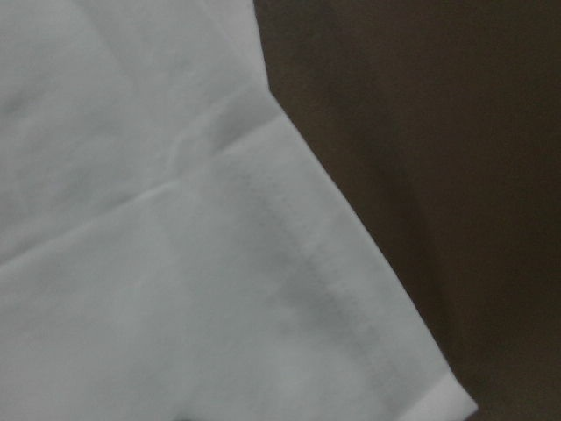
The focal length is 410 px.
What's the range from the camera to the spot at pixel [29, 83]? 13.4cm
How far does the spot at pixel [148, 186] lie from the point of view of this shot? 13.9cm
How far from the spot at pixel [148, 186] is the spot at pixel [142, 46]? 4.8cm
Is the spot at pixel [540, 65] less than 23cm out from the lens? yes
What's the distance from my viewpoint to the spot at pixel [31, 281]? 13.5cm
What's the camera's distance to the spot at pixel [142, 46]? 13.8cm
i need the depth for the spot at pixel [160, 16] 13.7cm
